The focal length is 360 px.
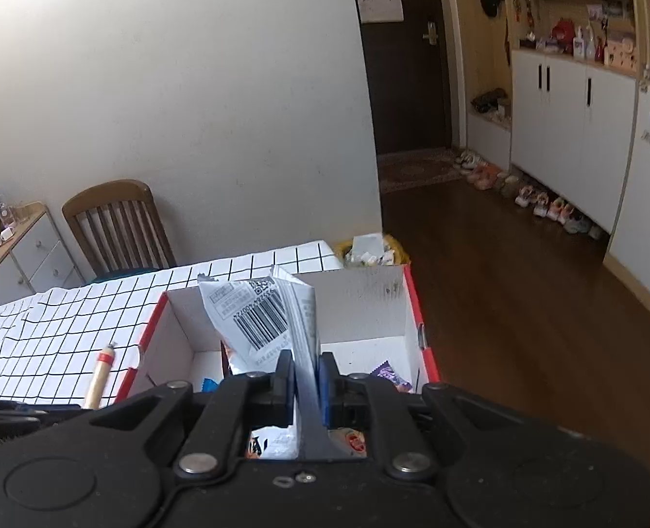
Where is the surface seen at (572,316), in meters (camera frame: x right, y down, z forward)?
(1.085, 0.218, 1.302)

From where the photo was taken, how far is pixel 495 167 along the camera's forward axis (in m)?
2.402

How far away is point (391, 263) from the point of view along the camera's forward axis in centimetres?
121.4

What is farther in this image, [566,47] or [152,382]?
[566,47]

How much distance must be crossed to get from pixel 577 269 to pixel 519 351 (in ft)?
2.302

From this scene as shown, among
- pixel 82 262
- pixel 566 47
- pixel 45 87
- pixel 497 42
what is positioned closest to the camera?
pixel 45 87

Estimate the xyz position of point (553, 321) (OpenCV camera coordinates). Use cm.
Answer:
(98.0, 23.5, 131.1)

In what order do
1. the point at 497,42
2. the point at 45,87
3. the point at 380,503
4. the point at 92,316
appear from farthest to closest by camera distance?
the point at 497,42, the point at 45,87, the point at 92,316, the point at 380,503

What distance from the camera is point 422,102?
2.690 metres

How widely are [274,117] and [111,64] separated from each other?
59.9 centimetres

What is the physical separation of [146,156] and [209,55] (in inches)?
16.27

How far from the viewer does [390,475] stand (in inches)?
2.13

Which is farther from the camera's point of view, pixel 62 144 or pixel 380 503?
pixel 62 144

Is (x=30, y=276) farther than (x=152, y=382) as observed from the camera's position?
Yes

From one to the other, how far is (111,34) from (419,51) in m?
2.345

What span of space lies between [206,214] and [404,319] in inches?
41.22

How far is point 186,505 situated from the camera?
1.69 inches

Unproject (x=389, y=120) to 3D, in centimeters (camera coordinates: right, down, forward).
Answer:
(52.5, -115.3, 272.9)

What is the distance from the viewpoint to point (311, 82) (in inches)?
42.78

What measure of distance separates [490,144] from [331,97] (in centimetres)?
180.6

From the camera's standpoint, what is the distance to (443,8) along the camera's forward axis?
7.258 feet

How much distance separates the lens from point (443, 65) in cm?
252.5

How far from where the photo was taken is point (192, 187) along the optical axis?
1.216m
